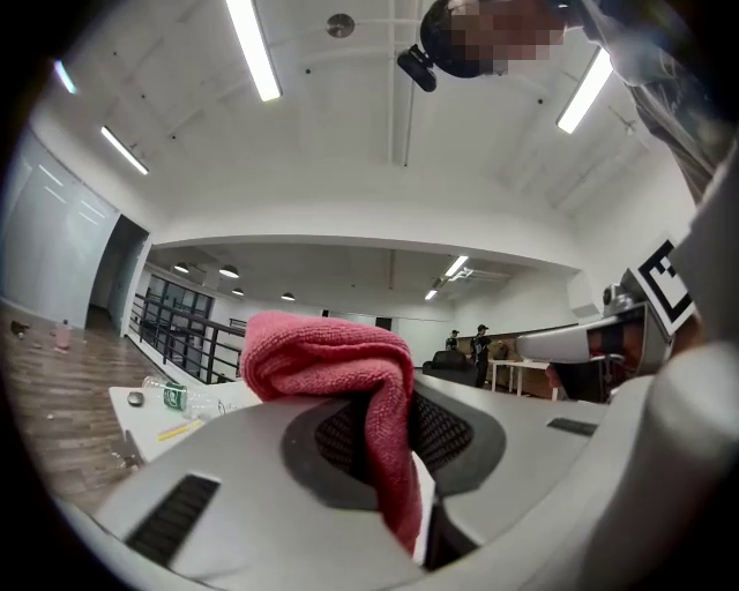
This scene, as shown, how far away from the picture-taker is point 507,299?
3688 mm

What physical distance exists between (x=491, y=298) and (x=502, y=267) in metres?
0.993

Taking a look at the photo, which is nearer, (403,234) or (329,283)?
(403,234)

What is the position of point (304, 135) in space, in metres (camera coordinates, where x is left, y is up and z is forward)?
(1.100, 2.065, 1.778)

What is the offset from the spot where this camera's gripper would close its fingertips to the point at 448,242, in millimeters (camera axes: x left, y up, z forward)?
(-651, 516, 1612)

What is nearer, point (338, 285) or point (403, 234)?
point (403, 234)

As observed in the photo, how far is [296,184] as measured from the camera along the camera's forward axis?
2020 millimetres

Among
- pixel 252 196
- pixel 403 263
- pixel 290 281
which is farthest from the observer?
pixel 290 281

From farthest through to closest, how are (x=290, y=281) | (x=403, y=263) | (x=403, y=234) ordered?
(x=290, y=281), (x=403, y=263), (x=403, y=234)

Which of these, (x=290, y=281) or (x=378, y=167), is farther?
(x=290, y=281)

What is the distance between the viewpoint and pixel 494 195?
1.953m

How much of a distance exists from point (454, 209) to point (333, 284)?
16.372 feet

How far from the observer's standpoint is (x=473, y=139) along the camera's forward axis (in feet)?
5.285

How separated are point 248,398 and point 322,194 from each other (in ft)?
7.121

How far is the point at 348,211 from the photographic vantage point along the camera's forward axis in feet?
6.111

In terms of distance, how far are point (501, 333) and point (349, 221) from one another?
4.194m

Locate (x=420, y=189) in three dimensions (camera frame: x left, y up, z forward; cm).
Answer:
(-43.8, 120.5, 195.7)

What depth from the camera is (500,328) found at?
3797 mm

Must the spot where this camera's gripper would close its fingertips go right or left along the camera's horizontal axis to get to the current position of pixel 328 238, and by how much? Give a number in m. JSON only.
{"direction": "left", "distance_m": 0.629}

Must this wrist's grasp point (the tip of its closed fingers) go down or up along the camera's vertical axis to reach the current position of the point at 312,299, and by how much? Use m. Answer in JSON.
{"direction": "down", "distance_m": 0.376}

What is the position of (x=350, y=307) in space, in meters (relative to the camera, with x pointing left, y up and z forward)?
(1.181, -0.692, 5.810)

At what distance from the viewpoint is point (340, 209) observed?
1.878 m

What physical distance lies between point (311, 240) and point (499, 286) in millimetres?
4436

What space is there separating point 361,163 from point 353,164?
112mm

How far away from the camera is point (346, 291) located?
19.575ft

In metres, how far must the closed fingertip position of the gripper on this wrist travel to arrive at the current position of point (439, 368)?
1.639

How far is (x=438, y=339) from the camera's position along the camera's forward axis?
5.484m
